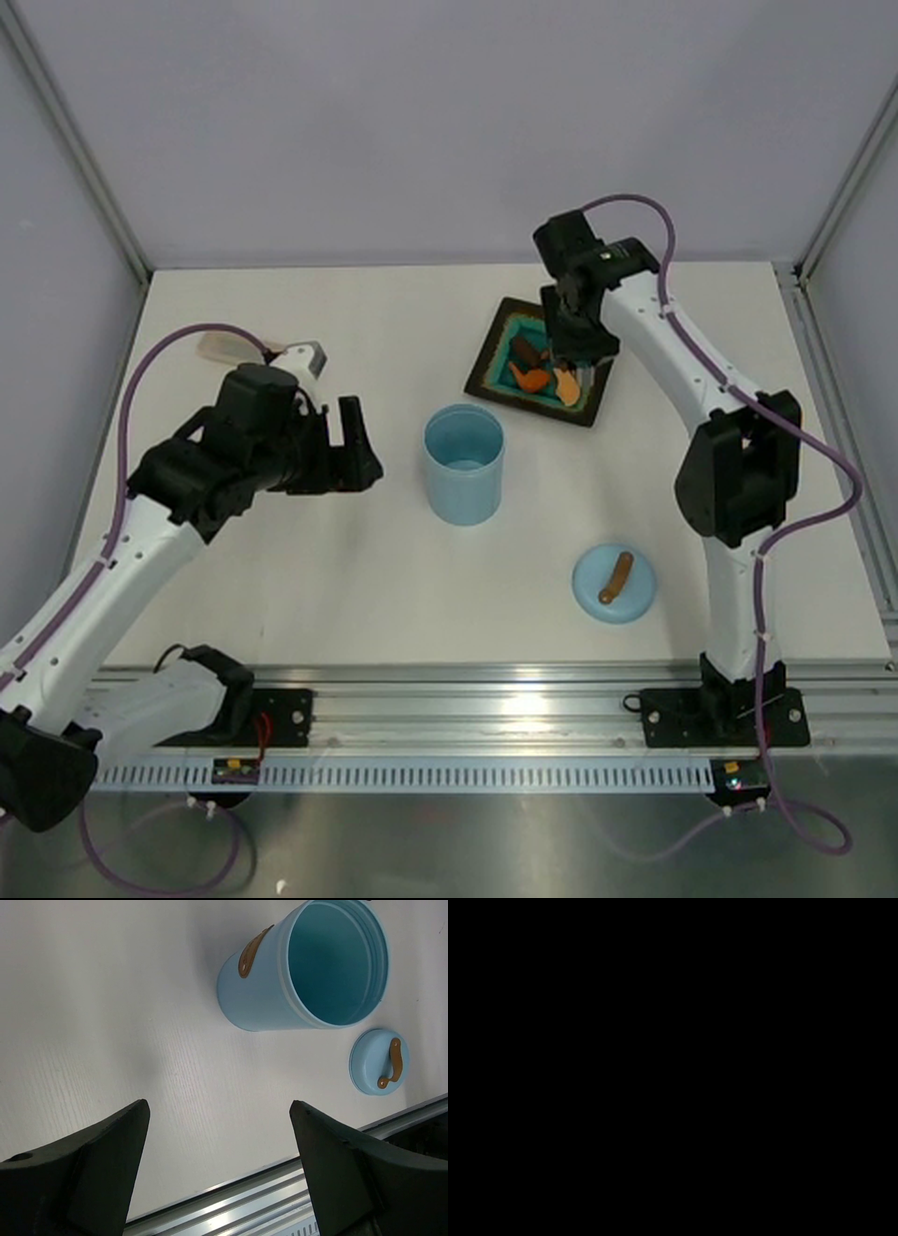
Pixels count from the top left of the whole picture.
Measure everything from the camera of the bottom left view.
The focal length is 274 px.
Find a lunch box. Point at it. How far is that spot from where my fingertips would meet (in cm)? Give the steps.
Where the fingertips would meet: at (221, 1105), depth ≈ 14.9 cm
Lunch box: at (266, 992), depth ≈ 23.5 cm
Forward = object depth - fingertip depth = 23.5 - 14.9 = 8.6 cm
Right of the fingertips ≈ 3.8 cm
Down from the fingertips ≈ -8.7 cm
Straight-line distance = sqrt(forward^2 + right^2 + down^2) = sqrt(8.6^2 + 3.8^2 + (-8.7)^2) = 12.8 cm
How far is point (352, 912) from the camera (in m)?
0.23
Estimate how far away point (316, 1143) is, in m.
0.11
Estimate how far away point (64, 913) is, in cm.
27.3
